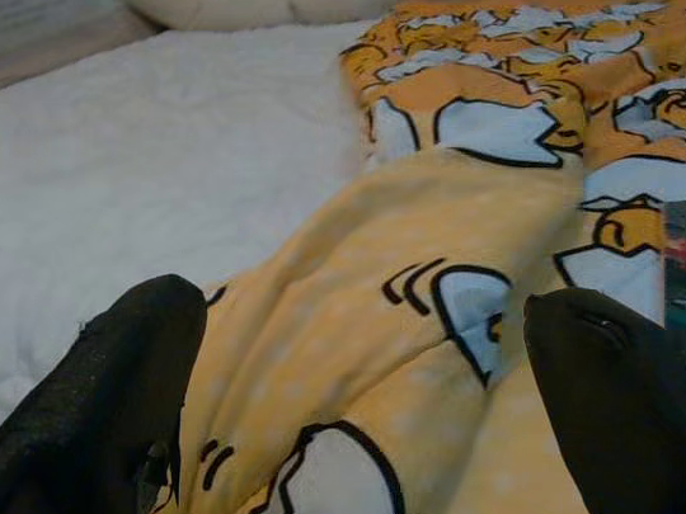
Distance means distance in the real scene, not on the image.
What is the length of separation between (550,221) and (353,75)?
0.485m

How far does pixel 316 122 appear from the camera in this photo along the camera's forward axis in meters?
0.692

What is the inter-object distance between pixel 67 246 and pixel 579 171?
18.34 inches

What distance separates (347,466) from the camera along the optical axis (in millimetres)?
245

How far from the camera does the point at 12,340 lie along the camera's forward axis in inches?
15.87

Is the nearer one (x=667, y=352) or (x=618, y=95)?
(x=667, y=352)

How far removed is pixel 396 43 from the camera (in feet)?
3.244

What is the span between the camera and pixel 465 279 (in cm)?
28.5

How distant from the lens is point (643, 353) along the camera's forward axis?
7.3 cm

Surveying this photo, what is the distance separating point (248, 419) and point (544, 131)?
325mm

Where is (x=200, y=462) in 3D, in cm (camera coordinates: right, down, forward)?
(-7.9, 11.4, 28.1)

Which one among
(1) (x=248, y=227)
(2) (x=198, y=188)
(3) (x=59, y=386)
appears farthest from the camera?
(2) (x=198, y=188)

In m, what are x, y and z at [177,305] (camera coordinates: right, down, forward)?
(-0.029, 0.008, 0.088)

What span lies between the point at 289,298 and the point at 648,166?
1.130ft

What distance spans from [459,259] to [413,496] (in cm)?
13.0

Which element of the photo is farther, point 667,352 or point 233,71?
point 233,71

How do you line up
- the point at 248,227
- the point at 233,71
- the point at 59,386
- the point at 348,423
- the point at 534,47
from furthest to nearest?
the point at 233,71 > the point at 534,47 > the point at 248,227 > the point at 348,423 > the point at 59,386

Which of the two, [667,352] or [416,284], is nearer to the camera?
[667,352]

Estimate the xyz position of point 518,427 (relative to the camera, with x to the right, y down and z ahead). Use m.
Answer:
(0.090, 0.087, 0.267)

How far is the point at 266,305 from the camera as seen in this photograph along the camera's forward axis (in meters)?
0.319

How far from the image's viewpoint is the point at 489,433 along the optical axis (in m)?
0.266

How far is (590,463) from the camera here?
8.1 cm

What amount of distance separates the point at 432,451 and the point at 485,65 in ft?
2.276
